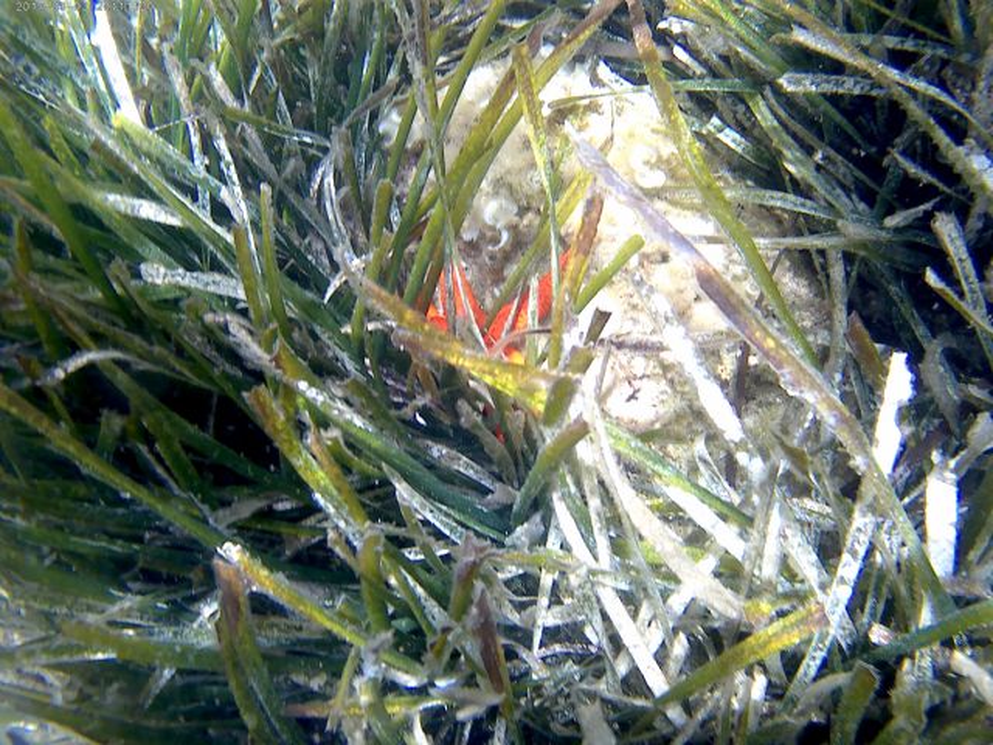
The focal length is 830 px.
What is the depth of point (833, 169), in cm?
36.2
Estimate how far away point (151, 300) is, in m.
0.328
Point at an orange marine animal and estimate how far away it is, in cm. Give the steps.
Location: (503, 315)
Edges: (427, 314), (551, 303)
Span in the image = √((551 − 427)² + (314 − 303)²) = 124 px
Actual span ≈ 5.3 cm
Depth = focal length × actual span / span in the image = 830 × 5.3 / 124 = 35.5 cm
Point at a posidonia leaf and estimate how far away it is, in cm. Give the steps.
Location: (464, 357)
Edges: (362, 291), (546, 399)
Span in the image = √((546 − 362)² + (399 − 291)²) = 213 px
Actual span ≈ 6.5 cm
Depth = focal length × actual span / span in the image = 830 × 6.5 / 213 = 25.3 cm
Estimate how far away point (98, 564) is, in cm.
32.3
